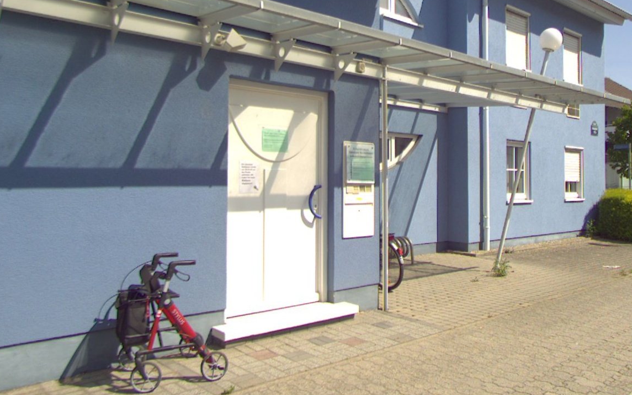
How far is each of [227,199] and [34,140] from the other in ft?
5.39

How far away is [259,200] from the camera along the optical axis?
5.32 meters

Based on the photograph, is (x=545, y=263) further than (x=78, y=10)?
Yes

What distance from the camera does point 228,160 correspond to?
4869 millimetres

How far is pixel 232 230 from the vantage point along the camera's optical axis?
5.14 meters

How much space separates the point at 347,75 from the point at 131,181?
245 centimetres

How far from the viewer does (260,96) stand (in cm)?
530

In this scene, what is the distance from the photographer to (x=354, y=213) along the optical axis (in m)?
5.80

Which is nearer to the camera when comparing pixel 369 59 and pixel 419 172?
pixel 369 59

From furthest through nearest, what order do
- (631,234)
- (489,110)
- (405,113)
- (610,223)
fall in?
(610,223), (631,234), (489,110), (405,113)

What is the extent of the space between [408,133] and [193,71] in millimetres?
6066

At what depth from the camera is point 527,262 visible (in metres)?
9.12

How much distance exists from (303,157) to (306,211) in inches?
21.1

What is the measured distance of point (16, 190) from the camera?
12.8 feet

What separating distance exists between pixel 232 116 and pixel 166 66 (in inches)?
31.6

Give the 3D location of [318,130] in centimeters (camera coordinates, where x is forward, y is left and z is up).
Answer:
(572, -3, 68)

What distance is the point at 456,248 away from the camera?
1046 cm

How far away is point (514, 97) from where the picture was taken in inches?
299

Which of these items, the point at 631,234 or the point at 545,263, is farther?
the point at 631,234

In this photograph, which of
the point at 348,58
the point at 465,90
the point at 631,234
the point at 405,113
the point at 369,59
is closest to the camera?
the point at 348,58

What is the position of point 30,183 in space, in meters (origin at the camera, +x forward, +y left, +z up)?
(3.94, 1.96, 0.10)

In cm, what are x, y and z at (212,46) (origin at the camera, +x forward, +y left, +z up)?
(478, 89, 127)

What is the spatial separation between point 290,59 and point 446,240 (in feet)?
21.1
